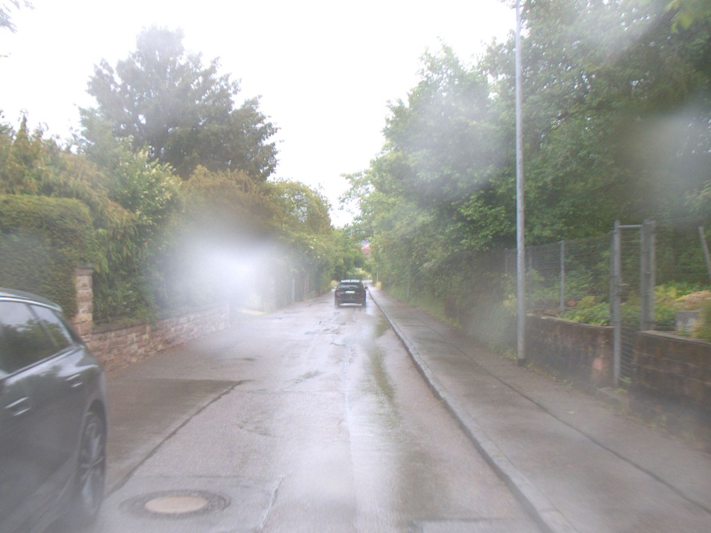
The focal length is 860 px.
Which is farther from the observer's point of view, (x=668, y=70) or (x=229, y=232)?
(x=229, y=232)

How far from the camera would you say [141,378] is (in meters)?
13.8

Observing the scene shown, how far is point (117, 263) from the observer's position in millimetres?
13815

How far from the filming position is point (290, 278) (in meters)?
49.3

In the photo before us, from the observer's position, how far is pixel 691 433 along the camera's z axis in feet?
24.6

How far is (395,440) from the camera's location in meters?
8.51

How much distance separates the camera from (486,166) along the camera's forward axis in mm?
18444

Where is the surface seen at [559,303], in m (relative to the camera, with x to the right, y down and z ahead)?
(3.43, 0.60, 14.57)

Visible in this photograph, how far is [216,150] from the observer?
25.1m

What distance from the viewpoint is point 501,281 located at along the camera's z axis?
58.4 feet

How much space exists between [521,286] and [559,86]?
4.52 m

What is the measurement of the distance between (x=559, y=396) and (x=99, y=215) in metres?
7.51

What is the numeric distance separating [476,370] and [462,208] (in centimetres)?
458

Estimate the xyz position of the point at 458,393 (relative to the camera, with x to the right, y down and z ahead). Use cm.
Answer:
(132, 156, 1110)

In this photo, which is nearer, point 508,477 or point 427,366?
point 508,477

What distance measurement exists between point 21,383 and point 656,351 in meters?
6.26

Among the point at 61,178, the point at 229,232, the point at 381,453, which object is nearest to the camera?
the point at 381,453

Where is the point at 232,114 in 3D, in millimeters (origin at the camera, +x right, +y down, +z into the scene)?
(-3513, -4113, 24485)

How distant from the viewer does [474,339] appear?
65.6ft

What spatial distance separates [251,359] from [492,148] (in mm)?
6677

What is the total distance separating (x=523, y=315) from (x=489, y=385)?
8.48 feet

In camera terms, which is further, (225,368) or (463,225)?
(463,225)

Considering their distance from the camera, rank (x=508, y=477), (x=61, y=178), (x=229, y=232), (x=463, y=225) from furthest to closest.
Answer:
(x=229, y=232) → (x=463, y=225) → (x=61, y=178) → (x=508, y=477)
